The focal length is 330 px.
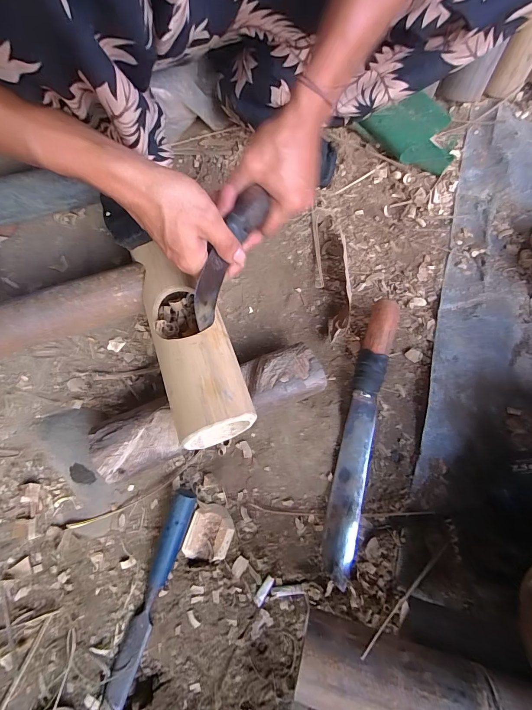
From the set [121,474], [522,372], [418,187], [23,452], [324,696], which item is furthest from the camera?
[418,187]

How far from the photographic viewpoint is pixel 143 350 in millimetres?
453

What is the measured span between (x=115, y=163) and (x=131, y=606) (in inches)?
17.27

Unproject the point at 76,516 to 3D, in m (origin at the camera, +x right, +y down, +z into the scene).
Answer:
(-0.220, 0.187, 0.381)

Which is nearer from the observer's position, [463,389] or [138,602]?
[138,602]

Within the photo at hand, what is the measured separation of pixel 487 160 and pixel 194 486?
27.56 inches

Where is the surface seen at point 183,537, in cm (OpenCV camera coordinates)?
(-9.4, 20.6, 37.2)

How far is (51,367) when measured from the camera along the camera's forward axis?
442 millimetres

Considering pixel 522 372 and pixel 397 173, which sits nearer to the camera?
pixel 522 372

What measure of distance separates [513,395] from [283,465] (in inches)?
12.58

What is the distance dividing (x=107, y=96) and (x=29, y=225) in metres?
0.402

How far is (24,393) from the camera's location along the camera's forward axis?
0.430 meters

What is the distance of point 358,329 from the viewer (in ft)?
1.558

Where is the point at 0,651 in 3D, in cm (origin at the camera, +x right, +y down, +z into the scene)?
(-27.6, 30.8, 34.1)

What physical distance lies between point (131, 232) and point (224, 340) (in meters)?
0.172

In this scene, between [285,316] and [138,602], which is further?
[285,316]

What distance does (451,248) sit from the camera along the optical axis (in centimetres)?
51.1

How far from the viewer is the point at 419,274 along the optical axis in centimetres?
50.1

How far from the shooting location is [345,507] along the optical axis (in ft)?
1.248

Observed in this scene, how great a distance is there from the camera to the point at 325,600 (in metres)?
0.361

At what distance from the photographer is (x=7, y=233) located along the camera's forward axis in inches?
19.82

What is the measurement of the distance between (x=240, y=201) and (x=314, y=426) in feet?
0.895

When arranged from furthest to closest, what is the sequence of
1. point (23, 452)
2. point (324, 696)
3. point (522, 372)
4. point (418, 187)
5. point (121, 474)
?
point (418, 187) > point (522, 372) > point (23, 452) > point (121, 474) > point (324, 696)
